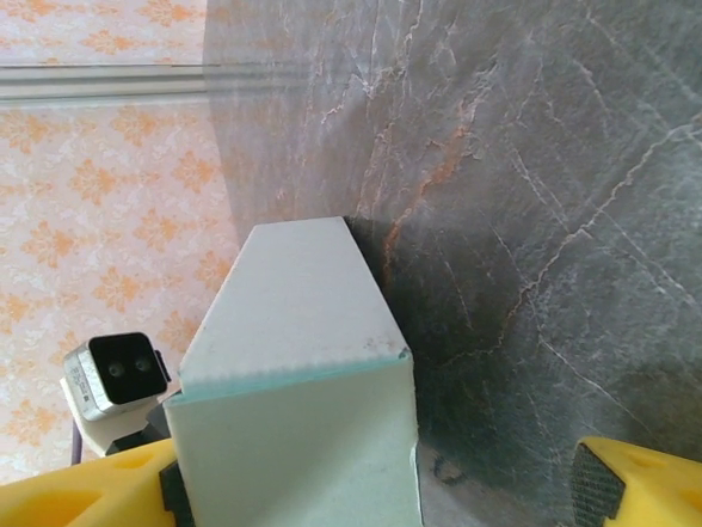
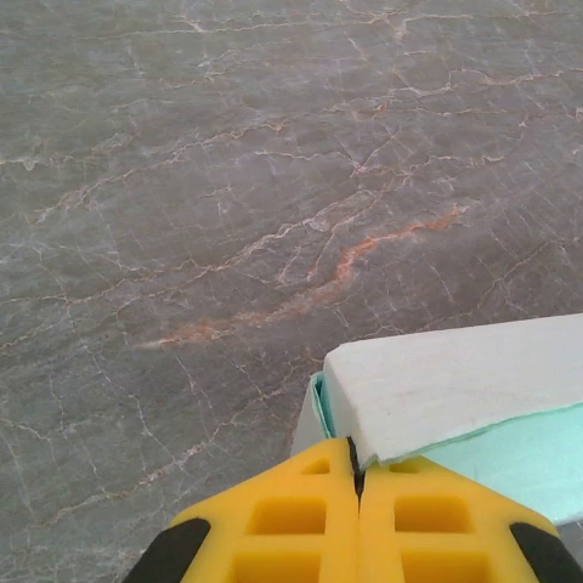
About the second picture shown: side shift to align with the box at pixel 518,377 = right: 3.3cm
